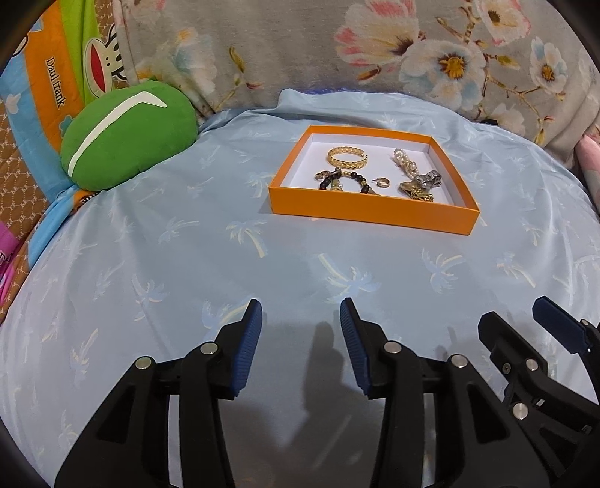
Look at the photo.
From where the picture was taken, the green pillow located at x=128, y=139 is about 34.4 centimetres away.
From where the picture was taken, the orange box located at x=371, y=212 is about 20.3 centimetres away.
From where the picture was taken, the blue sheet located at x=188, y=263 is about 18.9 centimetres away.
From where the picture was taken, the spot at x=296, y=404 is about 10.6 centimetres away.
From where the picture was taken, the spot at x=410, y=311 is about 14.2 centimetres away.
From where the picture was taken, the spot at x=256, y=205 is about 24.4 centimetres away.
